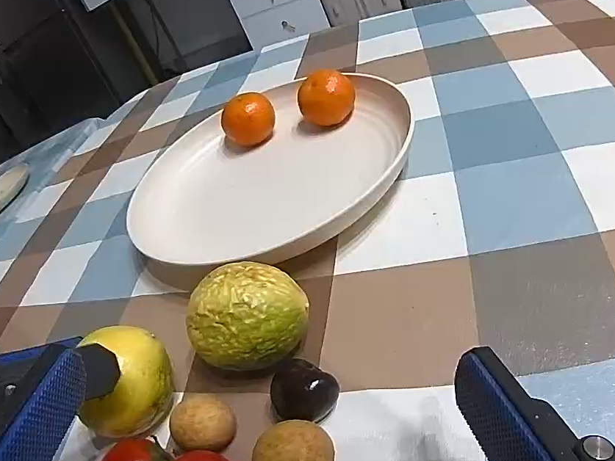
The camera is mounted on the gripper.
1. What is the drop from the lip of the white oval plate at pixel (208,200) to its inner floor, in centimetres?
2.3
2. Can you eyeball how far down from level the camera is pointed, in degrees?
38
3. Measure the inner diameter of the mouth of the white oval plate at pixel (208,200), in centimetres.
18.6
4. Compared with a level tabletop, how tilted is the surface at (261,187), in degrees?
2
